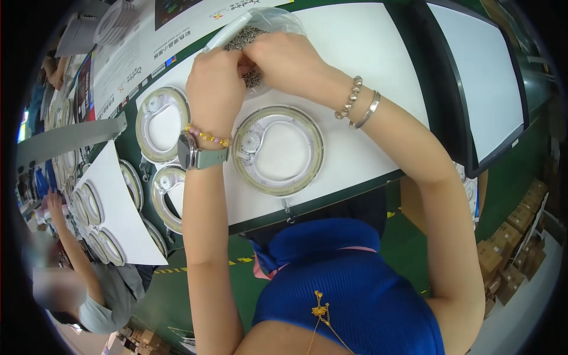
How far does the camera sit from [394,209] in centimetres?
114.4

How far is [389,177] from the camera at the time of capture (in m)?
0.29

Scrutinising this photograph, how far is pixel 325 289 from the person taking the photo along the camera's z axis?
0.19 m

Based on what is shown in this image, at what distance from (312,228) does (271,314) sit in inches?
8.49

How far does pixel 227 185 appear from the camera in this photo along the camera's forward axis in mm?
292

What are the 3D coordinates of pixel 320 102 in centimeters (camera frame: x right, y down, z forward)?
(2.6, -8.1, 17.0)

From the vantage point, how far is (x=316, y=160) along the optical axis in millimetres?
252

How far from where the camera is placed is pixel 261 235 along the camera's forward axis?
0.46m

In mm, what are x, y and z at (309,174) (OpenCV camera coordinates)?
(21, -12, 257)

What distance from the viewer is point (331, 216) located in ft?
1.28

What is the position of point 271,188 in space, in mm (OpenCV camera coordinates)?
(-34, 9, 265)

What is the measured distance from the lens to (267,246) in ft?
1.42

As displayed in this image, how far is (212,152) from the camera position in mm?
164
